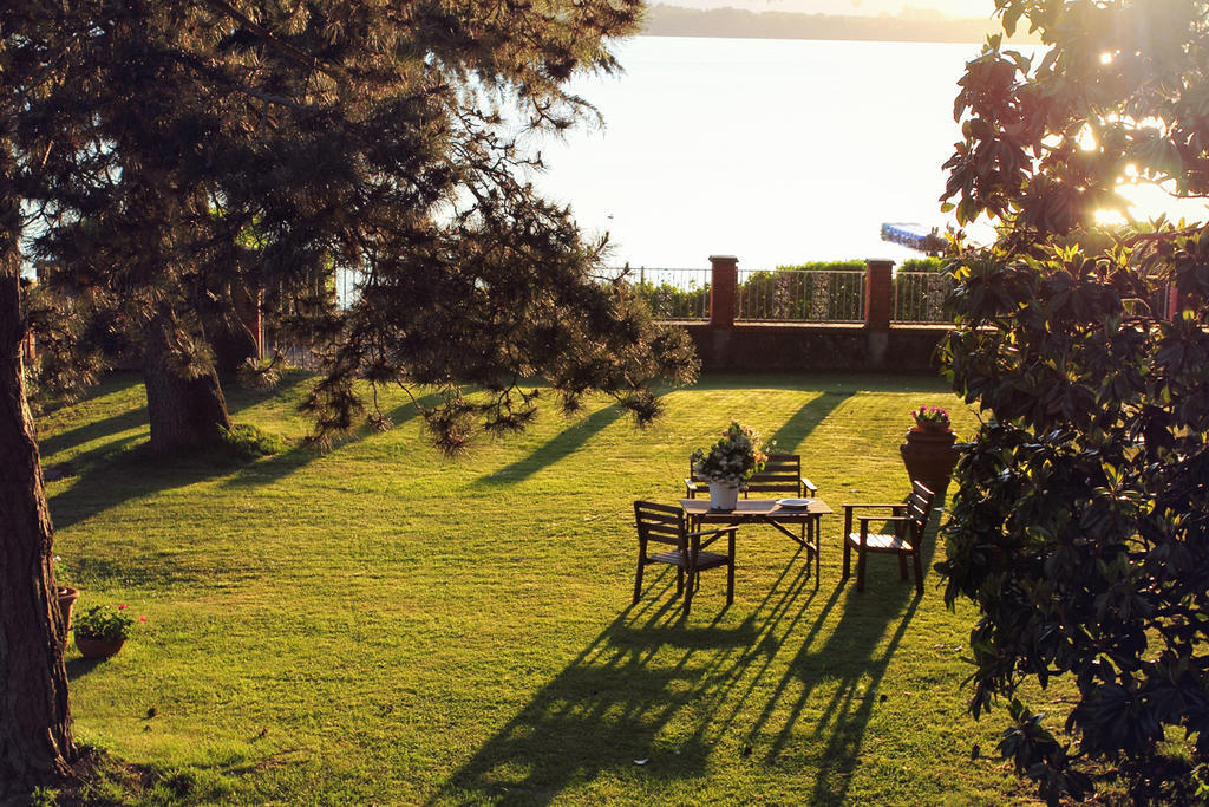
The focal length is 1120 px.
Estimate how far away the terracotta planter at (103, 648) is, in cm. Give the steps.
Endpoints: (74, 640), (125, 641)
True span ≈ 42.1 cm
Span in pixels = √((125 − 74)² + (641 − 640)²) = 51 px
Depth = focal length × true span / span in pixels = 1120 × 42.1 / 51 = 924.5 cm
